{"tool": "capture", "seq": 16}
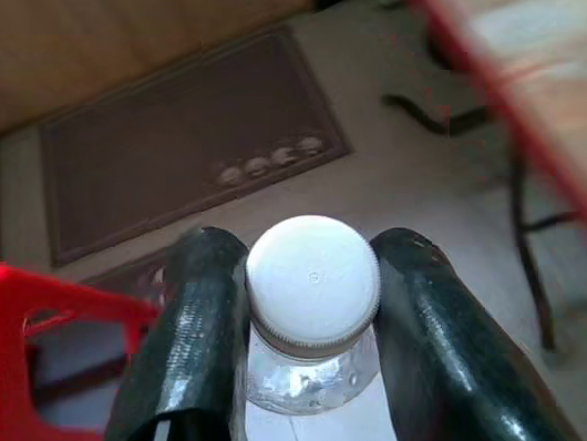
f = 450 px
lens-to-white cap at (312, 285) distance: 8 centimeters
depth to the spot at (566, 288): 84 centimeters
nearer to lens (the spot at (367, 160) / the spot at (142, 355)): the spot at (142, 355)
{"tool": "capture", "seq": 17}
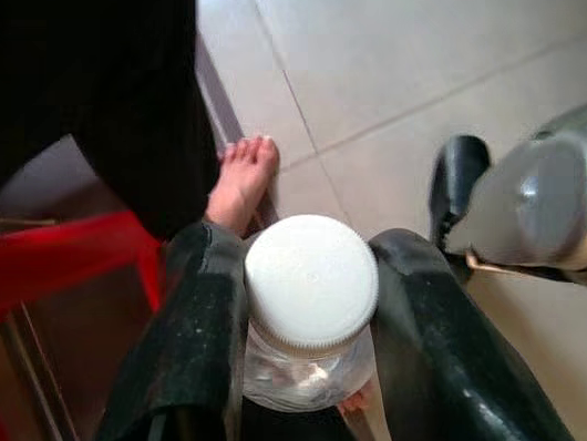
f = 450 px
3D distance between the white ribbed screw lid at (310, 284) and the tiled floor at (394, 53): 61 centimeters
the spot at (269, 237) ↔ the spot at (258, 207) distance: 62 centimeters
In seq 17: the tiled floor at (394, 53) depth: 63 centimeters
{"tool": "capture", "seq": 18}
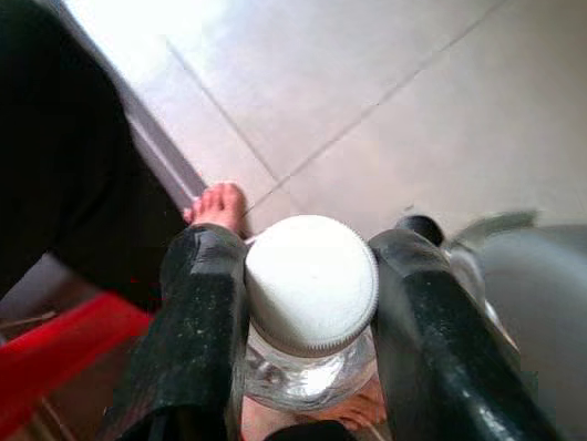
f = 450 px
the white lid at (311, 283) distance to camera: 9 centimeters
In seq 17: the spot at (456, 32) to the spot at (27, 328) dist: 82 centimeters
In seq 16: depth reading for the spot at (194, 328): 6 centimeters
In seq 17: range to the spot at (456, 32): 62 centimeters
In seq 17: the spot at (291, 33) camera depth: 65 centimeters
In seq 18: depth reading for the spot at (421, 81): 63 centimeters
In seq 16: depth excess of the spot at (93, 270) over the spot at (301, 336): 91 centimeters
